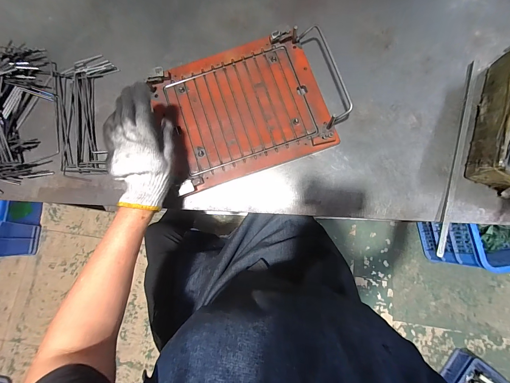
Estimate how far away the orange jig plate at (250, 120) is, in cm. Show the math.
Opposite edges: (153, 106), (330, 48)
Actual size ~ 33.9 cm
Size in the image = sqrt((330 - 153)**2 + (106 - 48)**2) = 186 px
Focal length ~ 250 px
Distance = focal length * actual size / size in the image = 250 * 33.9 / 186 = 45.6 cm
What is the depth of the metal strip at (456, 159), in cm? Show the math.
Opposite edges: (474, 60), (439, 257)
Actual size ~ 34.9 cm
Size in the image = sqrt((474 - 439)**2 + (257 - 60)**2) = 200 px
Distance = focal length * actual size / size in the image = 250 * 34.9 / 200 = 43.6 cm
